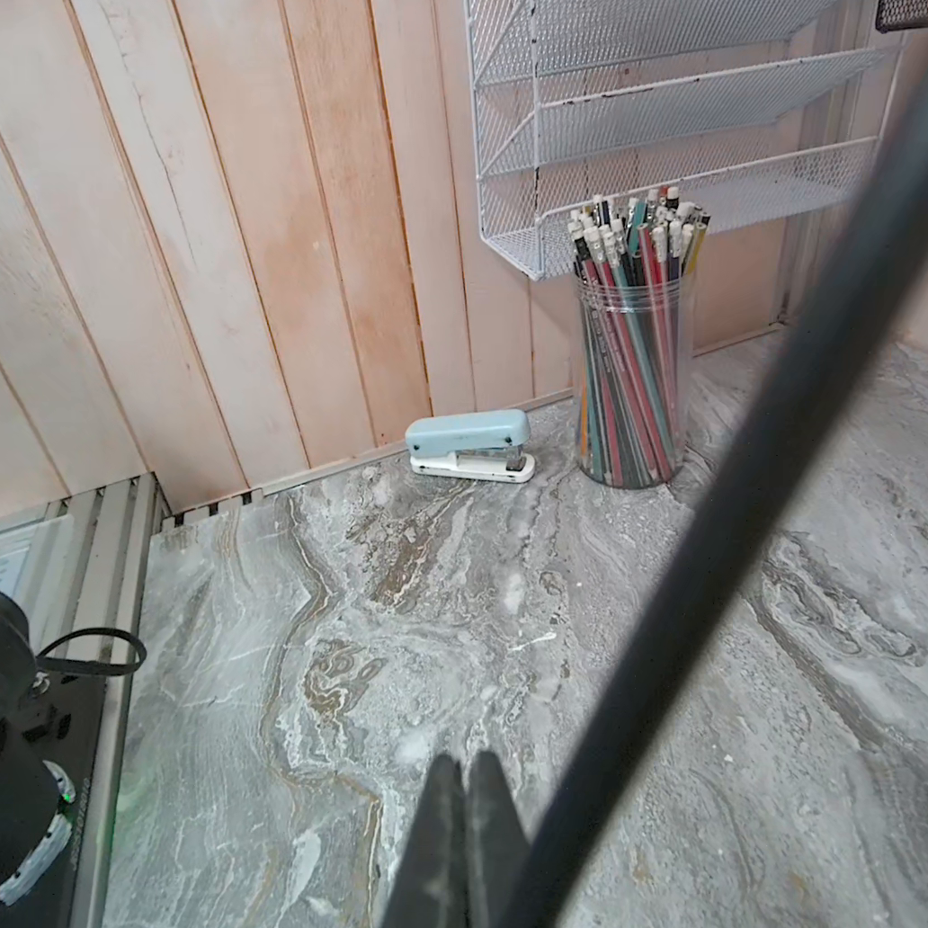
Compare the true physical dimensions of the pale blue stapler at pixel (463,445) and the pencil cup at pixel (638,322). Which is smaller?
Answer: the pale blue stapler
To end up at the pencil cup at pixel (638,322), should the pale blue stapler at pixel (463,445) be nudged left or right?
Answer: right
